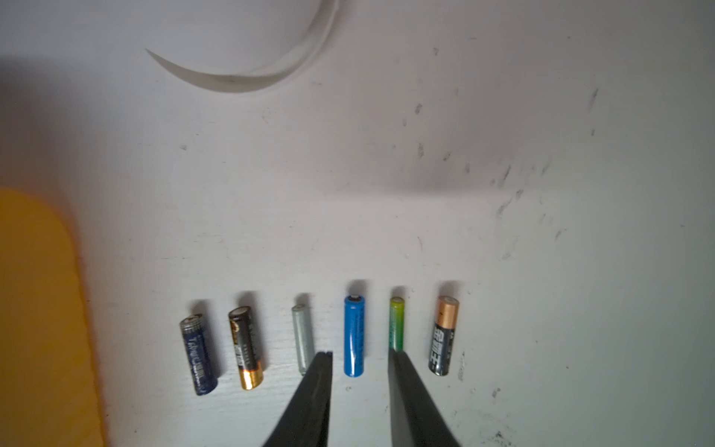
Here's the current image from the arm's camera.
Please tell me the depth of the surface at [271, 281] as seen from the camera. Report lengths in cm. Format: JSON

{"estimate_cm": 16.9}

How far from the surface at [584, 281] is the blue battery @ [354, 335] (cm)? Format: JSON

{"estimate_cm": 16.9}

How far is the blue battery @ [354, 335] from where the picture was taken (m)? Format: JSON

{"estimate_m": 0.163}

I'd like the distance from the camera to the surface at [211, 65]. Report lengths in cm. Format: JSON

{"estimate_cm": 15.0}

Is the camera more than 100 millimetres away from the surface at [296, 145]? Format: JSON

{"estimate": true}

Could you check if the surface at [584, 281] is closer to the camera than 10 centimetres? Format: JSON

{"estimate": false}

